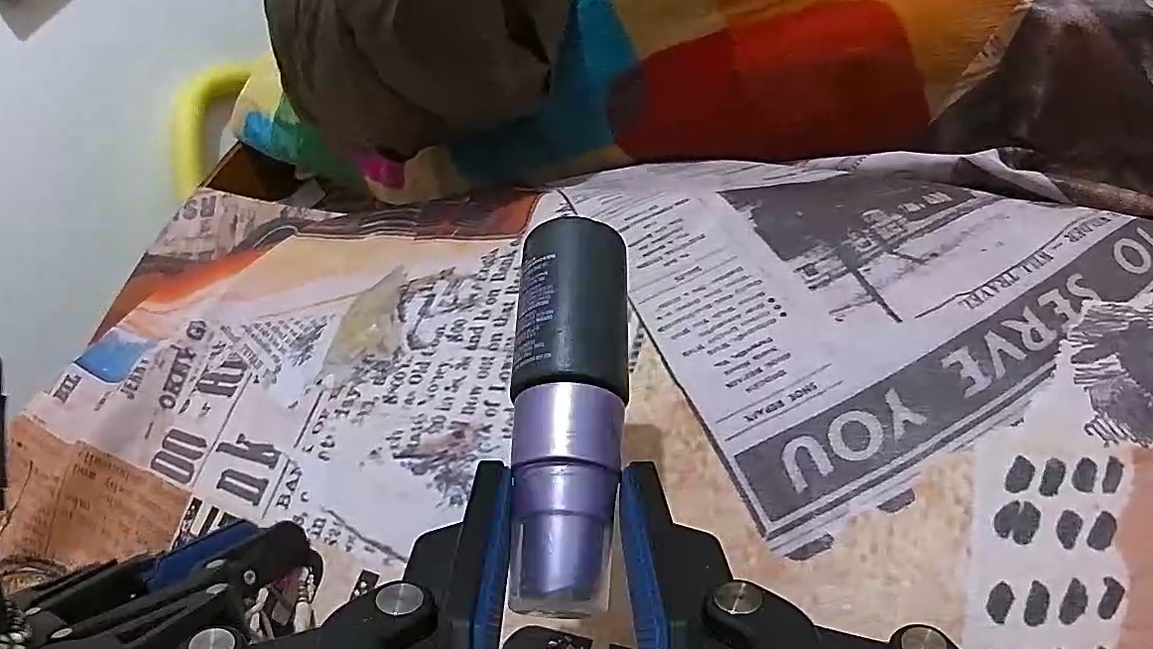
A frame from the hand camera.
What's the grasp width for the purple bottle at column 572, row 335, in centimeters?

Around 2.2 cm

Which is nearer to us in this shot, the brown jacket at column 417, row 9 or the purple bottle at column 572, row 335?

The purple bottle

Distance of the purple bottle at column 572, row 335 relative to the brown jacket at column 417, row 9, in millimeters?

Around 193 mm

